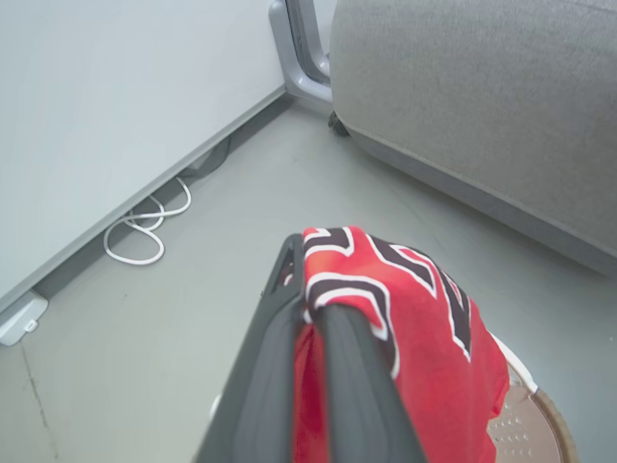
estimated depth of the spot at pixel (276, 79) (centimeters) = 70
the spot at pixel (411, 152) camera range (centimeters) = 47
the spot at pixel (253, 139) observed depth (centimeters) = 76
measured distance the spot at pixel (257, 34) to the spot at pixel (180, 219) (centimeters) = 40
